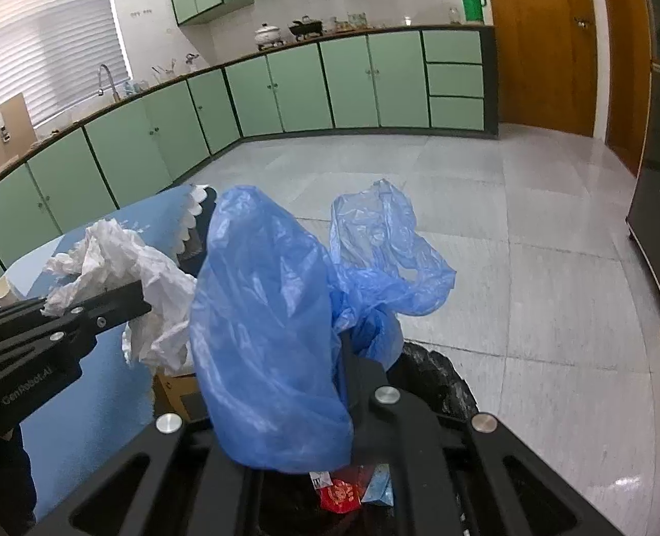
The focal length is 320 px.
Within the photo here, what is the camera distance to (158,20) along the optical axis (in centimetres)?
184.9

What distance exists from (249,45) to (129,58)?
1165mm

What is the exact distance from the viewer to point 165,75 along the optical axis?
7.002 feet

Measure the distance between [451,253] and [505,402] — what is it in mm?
544

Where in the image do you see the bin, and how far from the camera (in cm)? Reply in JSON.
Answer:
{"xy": [438, 384], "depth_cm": 37.1}

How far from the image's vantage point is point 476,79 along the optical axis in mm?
1521

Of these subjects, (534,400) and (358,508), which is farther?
(534,400)

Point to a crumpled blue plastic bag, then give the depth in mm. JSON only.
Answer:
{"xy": [274, 333], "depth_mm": 74}

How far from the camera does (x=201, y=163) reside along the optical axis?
2.239 m

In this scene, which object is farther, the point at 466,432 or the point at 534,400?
the point at 534,400

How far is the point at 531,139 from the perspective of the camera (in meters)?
1.722

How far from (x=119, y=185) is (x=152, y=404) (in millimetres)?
1954

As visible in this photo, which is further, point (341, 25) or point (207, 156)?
point (207, 156)

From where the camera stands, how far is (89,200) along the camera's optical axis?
1463 mm

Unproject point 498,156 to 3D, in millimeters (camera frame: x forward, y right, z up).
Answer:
(1543, 975, 638)

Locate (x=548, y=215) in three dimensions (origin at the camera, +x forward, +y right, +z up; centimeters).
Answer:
(105.7, 90.2, 20.9)

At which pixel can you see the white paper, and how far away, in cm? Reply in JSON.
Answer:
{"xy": [130, 277], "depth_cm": 13.3}

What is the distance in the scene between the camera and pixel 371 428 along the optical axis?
6.9 centimetres

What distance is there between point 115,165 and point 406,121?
1945 millimetres

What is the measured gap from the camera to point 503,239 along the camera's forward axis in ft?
3.295
